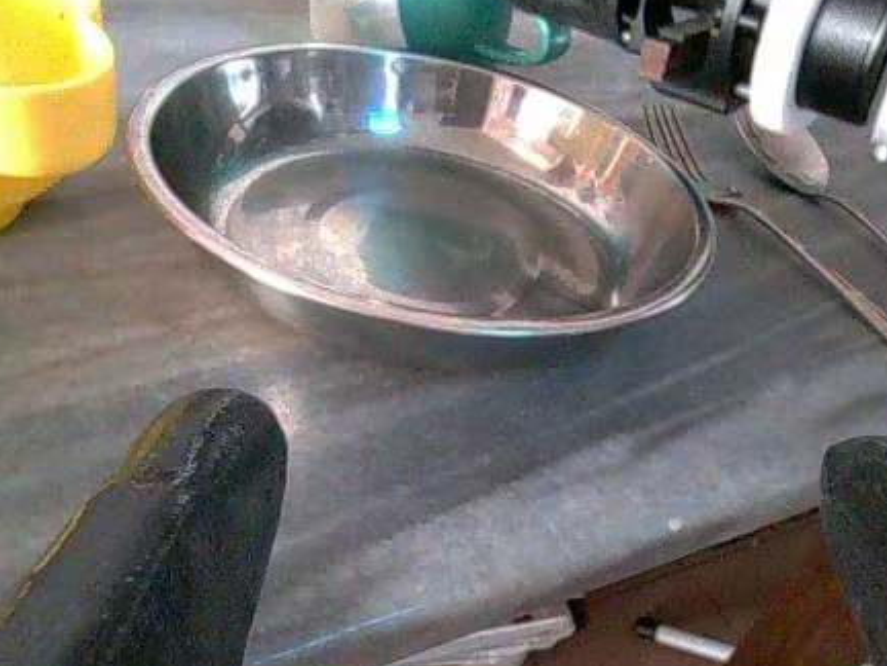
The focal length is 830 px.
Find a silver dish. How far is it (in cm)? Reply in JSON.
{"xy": [423, 210], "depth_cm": 26.2}
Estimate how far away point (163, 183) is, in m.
0.199
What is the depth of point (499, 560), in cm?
17.2
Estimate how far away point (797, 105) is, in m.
0.230
